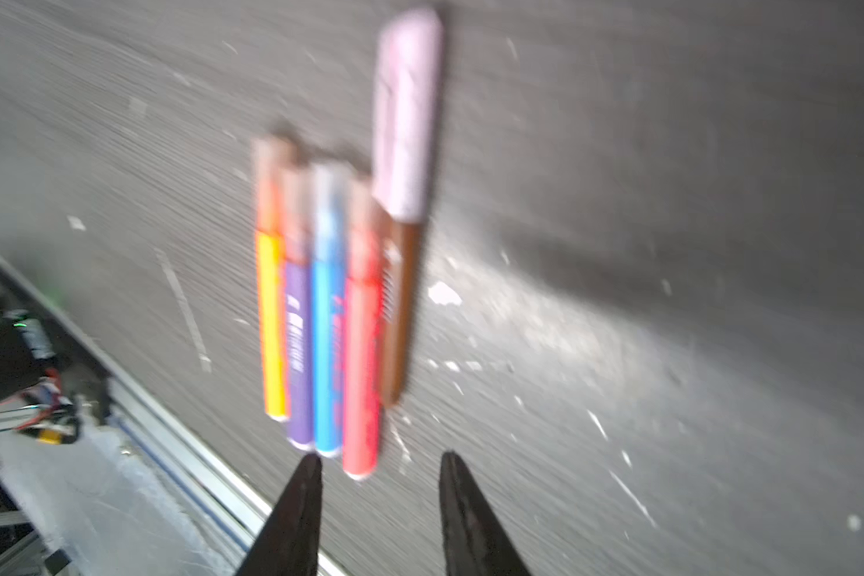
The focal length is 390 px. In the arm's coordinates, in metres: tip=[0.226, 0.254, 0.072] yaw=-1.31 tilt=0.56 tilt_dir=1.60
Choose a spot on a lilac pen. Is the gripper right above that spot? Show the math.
Lilac pen: at (293, 176)
Going straight down, the gripper lands at: (470, 339)
Error right in the image: about -0.069 m
Error up in the image: about 0.053 m
Image right, in the arm's axes = (cos(yaw), sin(yaw)) = (cos(-1.31), sin(-1.31)) = (0.258, -0.966)
Image up, in the arm's axes = (-sin(yaw), cos(yaw)) = (0.966, 0.258)
Move = error right * image right + error up * image up = -0.069 * (0.258, -0.966) + 0.053 * (0.966, 0.258) = (0.033, 0.080) m
Target = tip + move = (0.226, 0.254) + (0.033, 0.080) = (0.259, 0.334) m
Length of the move = sqrt(0.033^2 + 0.080^2) = 0.087 m
Lined up (within 0.02 m)? 0.087 >= 0.02, so no
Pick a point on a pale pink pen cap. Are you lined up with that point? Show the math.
Pale pink pen cap: at (410, 42)
Going straight down, the gripper lands at: (470, 339)
Error right in the image: about -0.020 m
Error up in the image: about 0.094 m
Image right, in the arm's axes = (cos(yaw), sin(yaw)) = (cos(-1.31), sin(-1.31)) = (0.258, -0.966)
Image up, in the arm's axes = (-sin(yaw), cos(yaw)) = (0.966, 0.258)
Move = error right * image right + error up * image up = -0.020 * (0.258, -0.966) + 0.094 * (0.966, 0.258) = (0.086, 0.044) m
Target = tip + move = (0.226, 0.254) + (0.086, 0.044) = (0.312, 0.298) m
Length of the move = sqrt(0.086^2 + 0.044^2) = 0.097 m
Lined up (within 0.02 m)? 0.097 >= 0.02, so no
